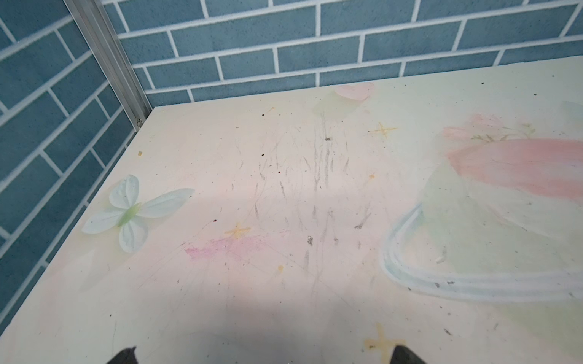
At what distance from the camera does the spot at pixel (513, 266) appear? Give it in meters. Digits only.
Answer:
0.189
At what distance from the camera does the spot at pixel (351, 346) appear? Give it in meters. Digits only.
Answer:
0.158
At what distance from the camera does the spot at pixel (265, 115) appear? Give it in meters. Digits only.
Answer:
0.368
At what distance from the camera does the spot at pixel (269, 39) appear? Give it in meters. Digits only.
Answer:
0.382
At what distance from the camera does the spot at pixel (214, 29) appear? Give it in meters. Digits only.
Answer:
0.372
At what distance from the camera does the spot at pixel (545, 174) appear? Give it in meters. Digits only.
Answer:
0.246
